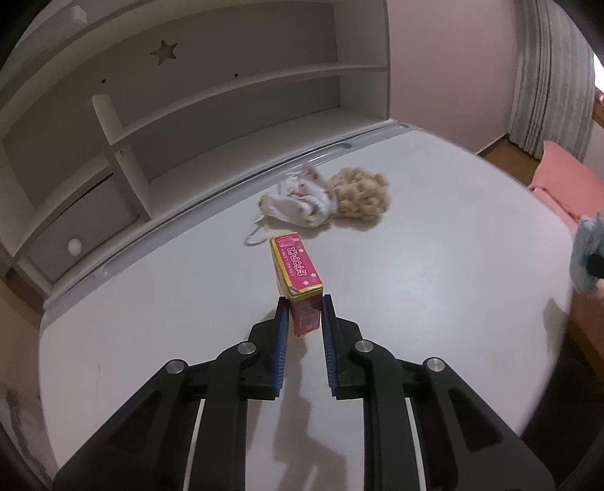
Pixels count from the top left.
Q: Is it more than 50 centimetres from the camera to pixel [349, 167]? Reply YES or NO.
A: NO
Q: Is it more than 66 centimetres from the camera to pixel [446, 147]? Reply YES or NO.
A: NO
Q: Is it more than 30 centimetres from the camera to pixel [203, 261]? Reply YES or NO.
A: NO
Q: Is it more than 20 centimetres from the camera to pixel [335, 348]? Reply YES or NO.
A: NO
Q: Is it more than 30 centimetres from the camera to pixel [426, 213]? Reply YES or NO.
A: NO
